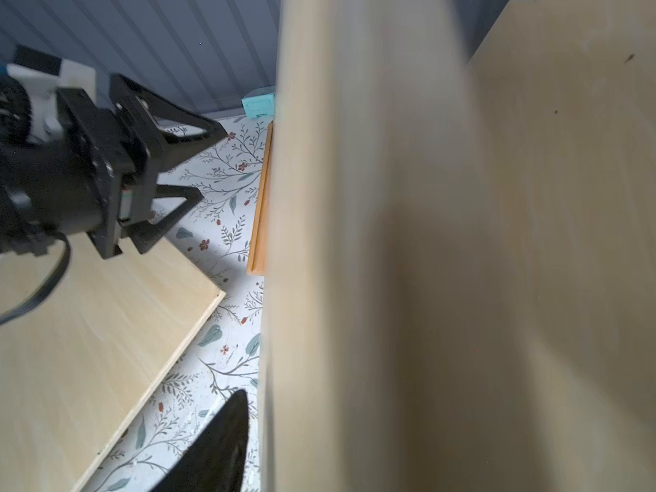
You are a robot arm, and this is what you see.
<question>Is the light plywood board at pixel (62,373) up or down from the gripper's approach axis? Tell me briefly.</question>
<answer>Move down.</answer>
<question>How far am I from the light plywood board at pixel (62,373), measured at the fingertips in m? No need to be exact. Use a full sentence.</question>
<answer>The straight-line distance between the gripper tips and the light plywood board at pixel (62,373) is 0.39m.</answer>
